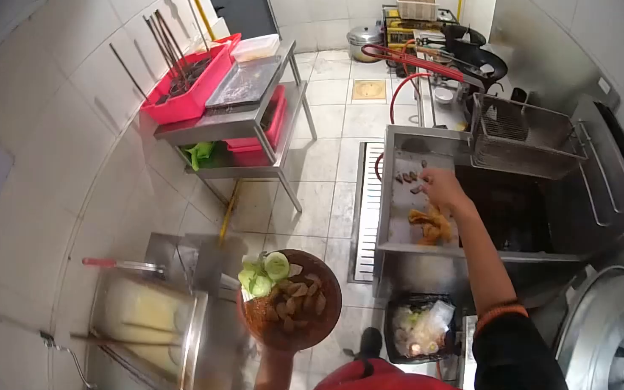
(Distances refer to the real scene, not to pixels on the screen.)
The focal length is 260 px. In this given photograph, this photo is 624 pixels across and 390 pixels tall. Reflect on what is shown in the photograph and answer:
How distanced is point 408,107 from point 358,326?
168.4 cm

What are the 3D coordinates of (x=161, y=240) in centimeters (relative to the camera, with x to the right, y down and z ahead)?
(-56.1, 16.1, 84.1)

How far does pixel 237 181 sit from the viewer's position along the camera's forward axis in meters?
1.839

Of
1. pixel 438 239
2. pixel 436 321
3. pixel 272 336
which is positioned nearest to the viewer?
pixel 272 336

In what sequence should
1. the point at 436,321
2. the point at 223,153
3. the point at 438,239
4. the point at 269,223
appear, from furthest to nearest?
the point at 269,223, the point at 223,153, the point at 436,321, the point at 438,239

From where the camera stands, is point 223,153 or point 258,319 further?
point 223,153

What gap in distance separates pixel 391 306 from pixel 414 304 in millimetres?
94

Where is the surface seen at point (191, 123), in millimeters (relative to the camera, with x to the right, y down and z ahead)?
(-573, -340, 1112)

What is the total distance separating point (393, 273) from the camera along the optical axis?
3.191 ft

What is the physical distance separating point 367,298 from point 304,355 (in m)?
0.467

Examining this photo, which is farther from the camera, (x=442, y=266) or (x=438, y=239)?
(x=442, y=266)

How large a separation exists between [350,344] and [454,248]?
0.945 meters

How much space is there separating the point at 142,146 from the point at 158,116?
18.3cm

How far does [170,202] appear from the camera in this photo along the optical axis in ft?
4.213

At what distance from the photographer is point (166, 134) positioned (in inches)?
45.68

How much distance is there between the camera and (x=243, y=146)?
1.376 m

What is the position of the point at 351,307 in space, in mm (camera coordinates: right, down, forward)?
(209, 608, 1315)

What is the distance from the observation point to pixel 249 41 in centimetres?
126.5

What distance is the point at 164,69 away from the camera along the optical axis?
1.099m

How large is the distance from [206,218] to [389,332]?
1.263 m

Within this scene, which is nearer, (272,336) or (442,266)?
(272,336)

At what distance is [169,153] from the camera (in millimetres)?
1245

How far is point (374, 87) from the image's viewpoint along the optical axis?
2.280 metres
